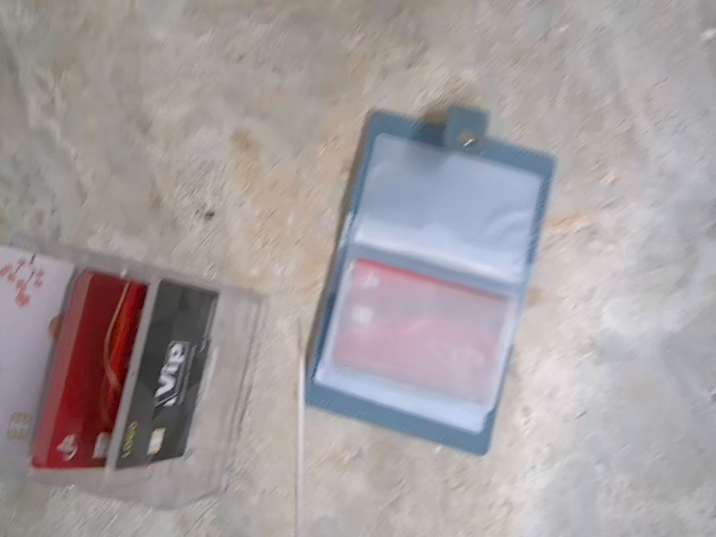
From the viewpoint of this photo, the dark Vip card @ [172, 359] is 26.8 cm away.
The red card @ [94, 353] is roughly 3.4 cm across.
